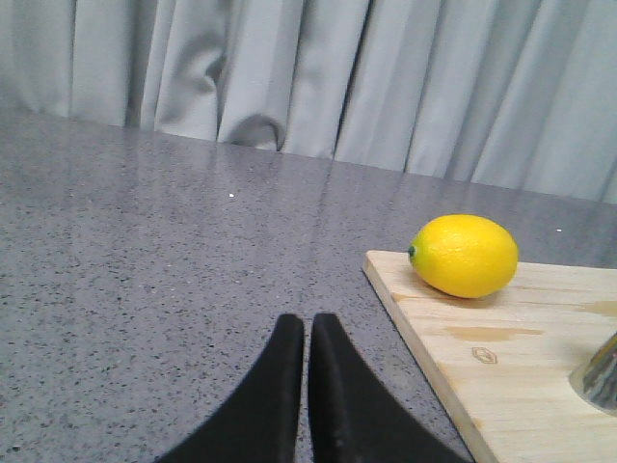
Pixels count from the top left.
Is it the spot at 591,175 or the spot at 597,398 that's farther from the camera?
Answer: spot at 591,175
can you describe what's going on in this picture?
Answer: a yellow lemon sits on a light wooden board at the right side of a speckled grey surface, with a shiny metallic-looking object partly cut off at the right edge. a pale grey curtain hangs in folds across the back, and a dark gripper shape pokes in from the bottom.
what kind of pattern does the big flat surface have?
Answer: it's covered in fine dark and light speckles, a bit like granite.
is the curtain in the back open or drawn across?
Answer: drawn across
